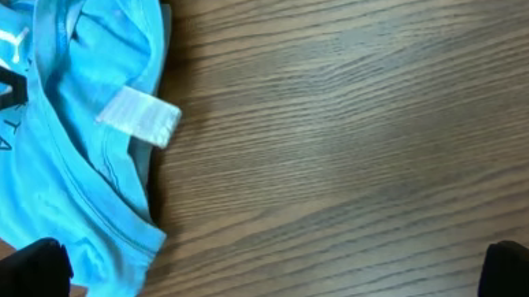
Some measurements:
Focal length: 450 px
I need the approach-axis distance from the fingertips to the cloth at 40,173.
0.19 meters

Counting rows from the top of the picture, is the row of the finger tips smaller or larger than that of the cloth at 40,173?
larger

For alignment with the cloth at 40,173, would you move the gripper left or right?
left

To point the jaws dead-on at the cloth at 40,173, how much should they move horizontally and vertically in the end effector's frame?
0.16 meters to the left, then 0.10 meters down

